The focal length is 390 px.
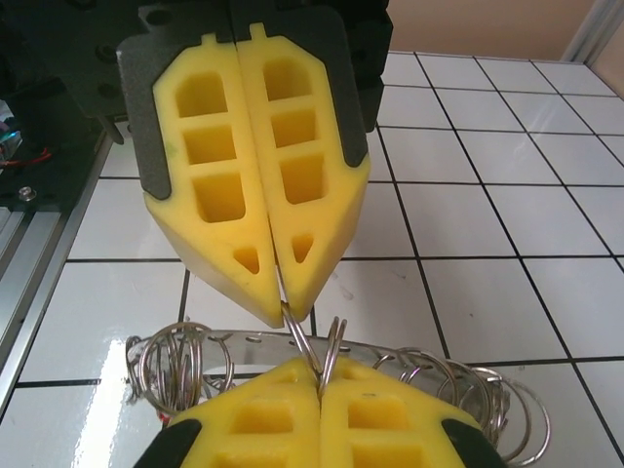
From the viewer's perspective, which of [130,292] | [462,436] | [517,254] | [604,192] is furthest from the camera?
[604,192]

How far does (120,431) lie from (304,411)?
22.7 cm

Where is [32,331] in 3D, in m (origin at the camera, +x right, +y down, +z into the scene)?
(-0.199, 0.067, 0.272)

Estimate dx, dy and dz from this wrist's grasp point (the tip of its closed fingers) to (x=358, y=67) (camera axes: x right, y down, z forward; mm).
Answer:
(14, -93, 38)

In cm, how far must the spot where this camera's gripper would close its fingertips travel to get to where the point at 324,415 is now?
2.9

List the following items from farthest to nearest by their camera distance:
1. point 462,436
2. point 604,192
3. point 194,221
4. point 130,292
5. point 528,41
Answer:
point 528,41, point 604,192, point 130,292, point 194,221, point 462,436

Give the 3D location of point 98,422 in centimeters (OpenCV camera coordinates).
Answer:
(-13.4, 11.6, 24.0)

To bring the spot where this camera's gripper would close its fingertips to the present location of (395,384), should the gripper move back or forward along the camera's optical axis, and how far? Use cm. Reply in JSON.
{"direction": "back", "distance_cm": 1.8}

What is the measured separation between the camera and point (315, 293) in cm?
8.8

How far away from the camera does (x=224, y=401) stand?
0.07 meters

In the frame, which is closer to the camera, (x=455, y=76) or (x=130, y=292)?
(x=130, y=292)

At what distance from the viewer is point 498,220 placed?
1.271 ft

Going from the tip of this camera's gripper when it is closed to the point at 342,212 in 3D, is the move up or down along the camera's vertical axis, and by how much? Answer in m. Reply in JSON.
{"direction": "up", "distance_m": 0.040}

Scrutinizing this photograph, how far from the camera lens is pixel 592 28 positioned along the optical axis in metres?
0.65

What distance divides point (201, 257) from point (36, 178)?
359 mm

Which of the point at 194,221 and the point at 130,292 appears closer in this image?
the point at 194,221

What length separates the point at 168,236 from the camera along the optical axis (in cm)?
8.7

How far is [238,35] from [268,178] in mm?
34

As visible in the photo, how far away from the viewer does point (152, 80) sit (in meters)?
0.08

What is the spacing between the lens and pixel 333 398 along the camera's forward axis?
7.0 cm

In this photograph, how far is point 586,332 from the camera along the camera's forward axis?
314mm

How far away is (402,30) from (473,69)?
0.14 m

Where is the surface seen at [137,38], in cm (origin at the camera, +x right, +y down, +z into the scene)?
(-3.9, -4.5, 8.6)

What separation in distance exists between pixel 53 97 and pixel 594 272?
518 mm

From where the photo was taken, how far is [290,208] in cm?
8.4

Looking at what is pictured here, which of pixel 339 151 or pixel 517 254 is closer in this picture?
pixel 339 151

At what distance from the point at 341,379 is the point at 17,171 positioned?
40.6 cm
